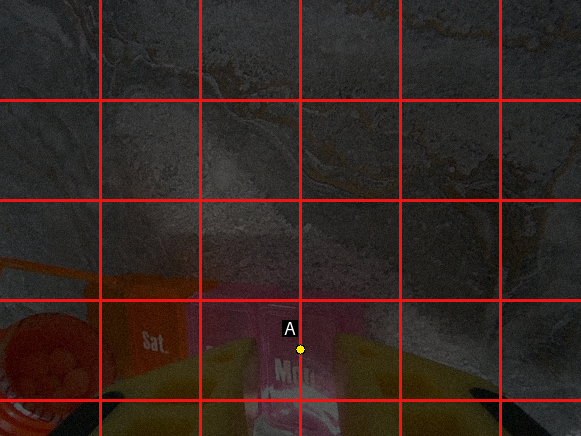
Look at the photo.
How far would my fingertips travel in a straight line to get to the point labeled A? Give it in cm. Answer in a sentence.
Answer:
The point labeled A lies roughly 0.7 centimetres from the fingertips.
